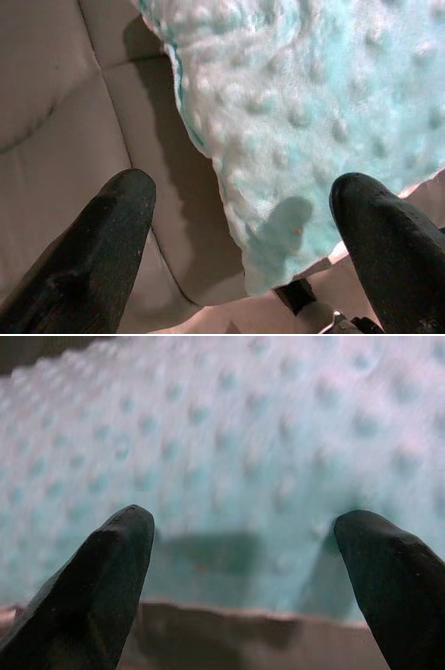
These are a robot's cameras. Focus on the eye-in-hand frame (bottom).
Question: How much distance separates the camera from the spot at 236,550? Give it in cm. Return JSON.
Answer: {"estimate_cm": 11.4}

Question: Camera-wise, the spot at 428,356 or the spot at 431,582, which is closer? Return JSON.
Answer: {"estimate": "spot at 431,582"}

Question: Quick one: depth of the spot at 323,364? Give it in cm. Return JSON.
Answer: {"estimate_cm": 10.5}

Question: the depth at the dotted fabric @ 229,440? Give it in cm. Return JSON.
Answer: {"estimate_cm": 11.3}

Question: Under 8.3 cm from the camera, the spot at 49,434? Return JSON.
Answer: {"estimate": false}

Question: What is the distance between the spot at 431,582 and the dotted fabric @ 229,440, measured point to point? Give it in cm. Return JSON.
Answer: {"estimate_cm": 7.9}

Question: What's the extra depth of the spot at 140,445 beyond the spot at 332,449? Give it in cm. Return JSON.
Answer: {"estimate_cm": 2.7}

Question: If you measured straight from the spot at 323,364 to the spot at 428,356 with a ruler, what would you get? Give it in cm. Return JSON.
Answer: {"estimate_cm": 3.4}

